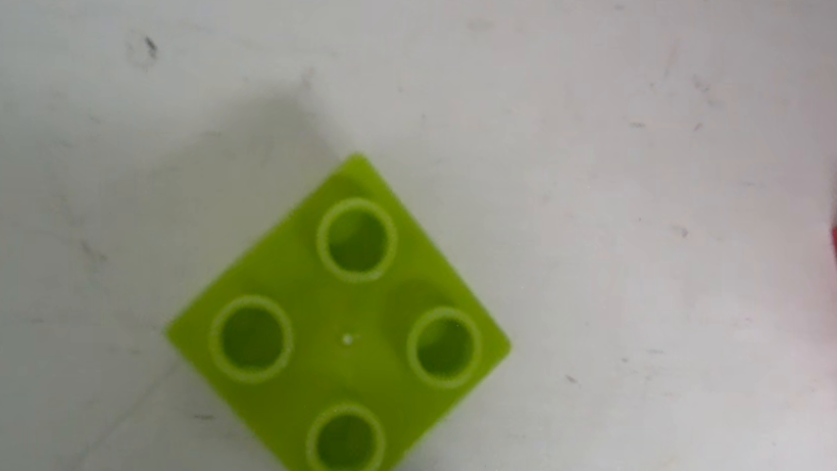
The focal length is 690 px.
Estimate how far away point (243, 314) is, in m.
0.080
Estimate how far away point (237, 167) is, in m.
0.098
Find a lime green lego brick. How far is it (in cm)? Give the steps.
Position in the image: (341, 334)
Opposite edges: (249, 425), (439, 251)
Span in the image = √((439 − 249)² + (425 − 251)²) = 258 px
Physical span ≈ 3.1 cm
Distance = focal length × physical span / span in the image = 690 × 3.1 / 258 = 8.3 cm
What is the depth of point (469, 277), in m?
0.107
